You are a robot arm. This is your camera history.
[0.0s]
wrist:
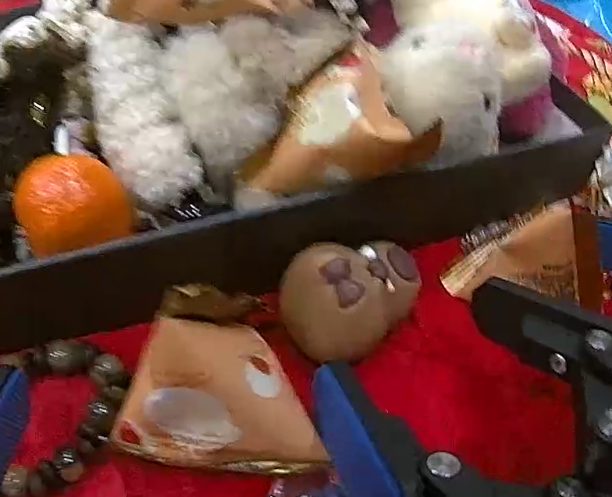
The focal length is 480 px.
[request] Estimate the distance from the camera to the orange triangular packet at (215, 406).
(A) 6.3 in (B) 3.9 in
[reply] B
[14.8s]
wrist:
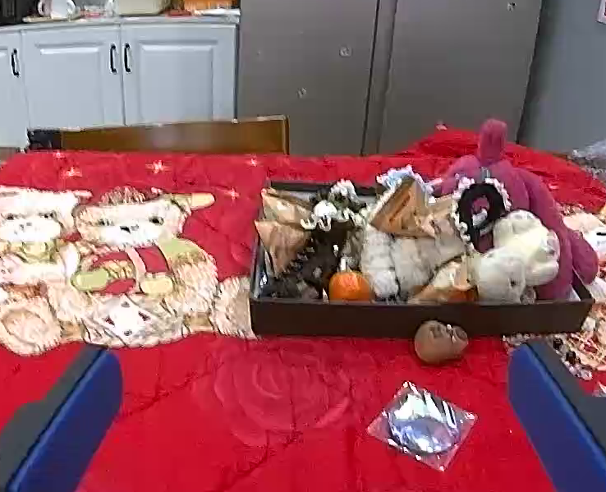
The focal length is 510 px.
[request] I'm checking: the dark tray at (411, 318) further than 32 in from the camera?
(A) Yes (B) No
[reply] B
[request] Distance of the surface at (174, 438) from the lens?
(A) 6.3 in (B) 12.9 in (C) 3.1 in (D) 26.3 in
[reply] B
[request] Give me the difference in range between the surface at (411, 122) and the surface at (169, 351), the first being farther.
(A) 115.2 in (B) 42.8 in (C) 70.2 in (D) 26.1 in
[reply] B
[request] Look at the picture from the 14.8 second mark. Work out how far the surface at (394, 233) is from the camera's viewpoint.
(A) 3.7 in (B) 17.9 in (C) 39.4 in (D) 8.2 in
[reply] B
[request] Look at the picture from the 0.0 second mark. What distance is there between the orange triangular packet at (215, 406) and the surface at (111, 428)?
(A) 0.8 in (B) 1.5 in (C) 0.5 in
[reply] B
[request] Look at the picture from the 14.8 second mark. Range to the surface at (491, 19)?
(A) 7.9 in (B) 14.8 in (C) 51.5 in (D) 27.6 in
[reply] C
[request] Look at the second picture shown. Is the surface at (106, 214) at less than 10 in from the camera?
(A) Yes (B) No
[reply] B
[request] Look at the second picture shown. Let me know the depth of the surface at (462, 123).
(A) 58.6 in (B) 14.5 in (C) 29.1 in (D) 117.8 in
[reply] A
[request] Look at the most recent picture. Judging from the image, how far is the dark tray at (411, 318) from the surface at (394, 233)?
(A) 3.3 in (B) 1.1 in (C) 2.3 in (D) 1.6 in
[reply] A
